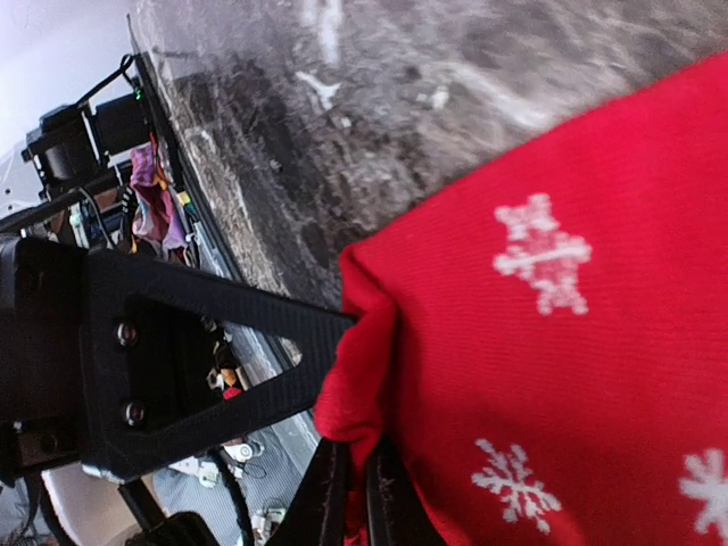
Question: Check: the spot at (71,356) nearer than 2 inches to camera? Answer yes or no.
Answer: no

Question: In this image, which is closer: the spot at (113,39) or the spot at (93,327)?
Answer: the spot at (93,327)

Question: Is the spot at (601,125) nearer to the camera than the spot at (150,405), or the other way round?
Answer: the spot at (601,125)

